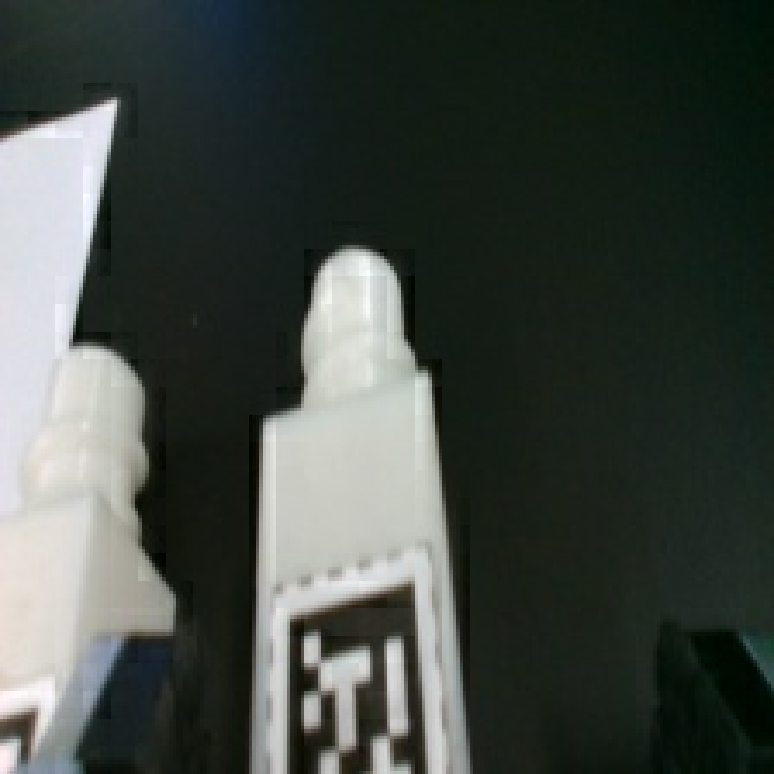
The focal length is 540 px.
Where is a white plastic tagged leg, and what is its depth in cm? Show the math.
Location: (357, 682)
Endpoints: (272, 669), (437, 659)
Size in the image = √((437 − 272)² + (669 − 659)²) = 165 px
True size ≈ 2.4 cm
Depth = focal length × true size / size in the image = 540 × 2.4 / 165 = 7.9 cm
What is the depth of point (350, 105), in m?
0.167
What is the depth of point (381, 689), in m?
0.074
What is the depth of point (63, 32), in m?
0.208
